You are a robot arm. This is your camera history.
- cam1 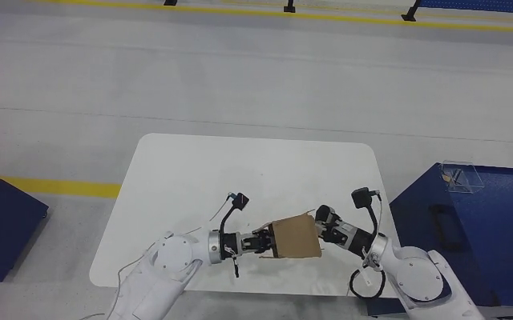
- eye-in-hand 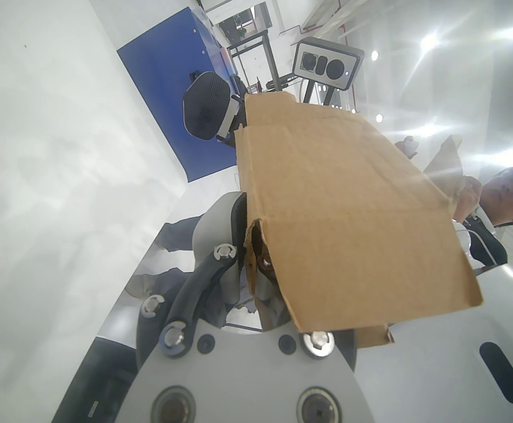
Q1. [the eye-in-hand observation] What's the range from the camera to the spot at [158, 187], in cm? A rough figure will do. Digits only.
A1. 42

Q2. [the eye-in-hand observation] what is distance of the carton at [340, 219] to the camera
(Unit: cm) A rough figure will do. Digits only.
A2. 7

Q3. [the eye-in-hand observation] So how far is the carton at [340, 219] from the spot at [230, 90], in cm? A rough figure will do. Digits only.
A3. 17

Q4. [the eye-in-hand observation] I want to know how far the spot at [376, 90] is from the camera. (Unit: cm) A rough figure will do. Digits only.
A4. 542

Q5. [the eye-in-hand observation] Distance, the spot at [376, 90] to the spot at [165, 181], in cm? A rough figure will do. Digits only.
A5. 724

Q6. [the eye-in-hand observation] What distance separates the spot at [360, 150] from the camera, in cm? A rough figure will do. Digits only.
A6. 10

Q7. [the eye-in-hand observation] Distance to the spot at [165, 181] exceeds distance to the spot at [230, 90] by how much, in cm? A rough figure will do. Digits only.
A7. 27

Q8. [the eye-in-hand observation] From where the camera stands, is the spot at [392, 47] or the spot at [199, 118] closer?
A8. spot at [199, 118]

